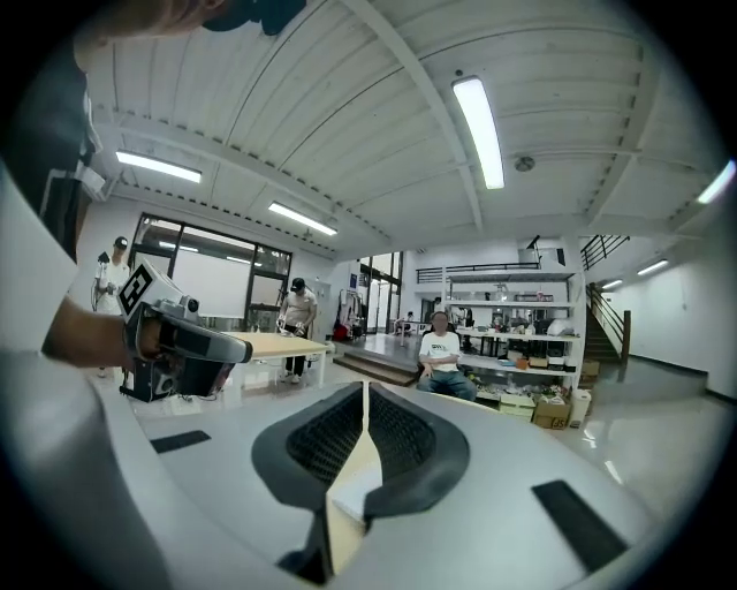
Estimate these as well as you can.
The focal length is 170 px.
Which is the far one, the point at [409, 384] or the point at [319, 193]? The point at [409, 384] sits farther back.
Tell me the distance between the point at [240, 320] and the point at [267, 210]. Report lengths in metres. That's roughly 2.44 metres.
If I'm looking through this camera, how far away is the point at [267, 210]? Report lengths in metres. That's 2.72 metres.
Let me know how far beyond the point at [237, 158] the point at [257, 319] sits along the viewing direction. Report lengths in metres. By about 2.33 metres.
delta depth the point at [240, 320] vs the point at [454, 240]? Report lengths in metres. About 0.47 metres further away.
how far is the point at [454, 240] from the point at [257, 319] in real life
Report lengths in metres. I get 4.54 metres.
